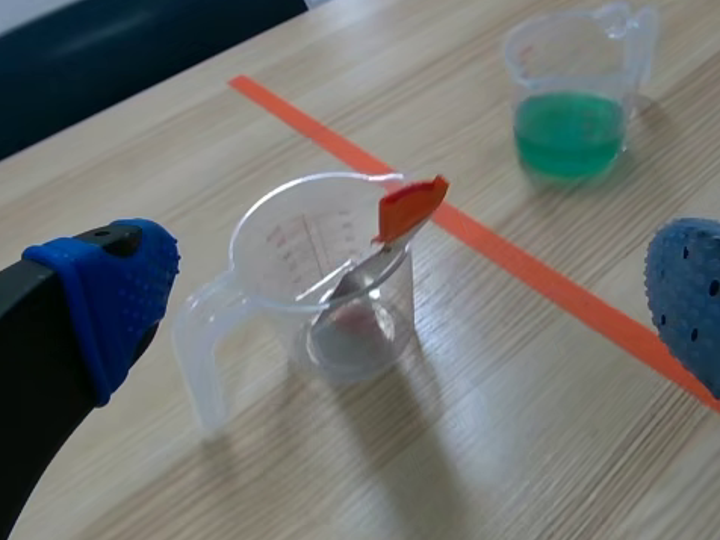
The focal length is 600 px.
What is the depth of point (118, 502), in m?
0.300
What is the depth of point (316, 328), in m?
0.277
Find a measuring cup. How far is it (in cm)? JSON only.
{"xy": [310, 229], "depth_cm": 34.1}
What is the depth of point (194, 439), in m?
0.319
